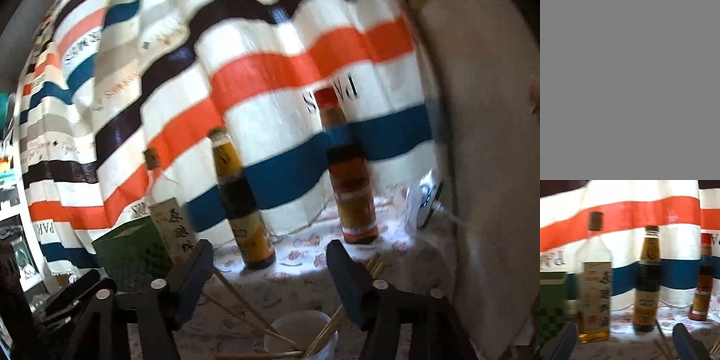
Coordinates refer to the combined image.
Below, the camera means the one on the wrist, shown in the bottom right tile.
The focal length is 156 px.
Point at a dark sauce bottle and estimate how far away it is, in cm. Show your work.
Position in the image: (647, 281)
Edge pixels: (635, 278), (660, 280)
Apparent size = √((660 - 635)² + (280 - 278)²) = 25 px
True size ≈ 5.6 cm
Distance = focal length · true size / apparent size = 156 · 5.6 / 25 = 34.9 cm
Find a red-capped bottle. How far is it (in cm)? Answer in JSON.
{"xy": [702, 281], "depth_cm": 40.1}
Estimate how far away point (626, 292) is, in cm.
36.7
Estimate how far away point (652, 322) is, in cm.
35.9
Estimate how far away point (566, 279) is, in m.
0.287
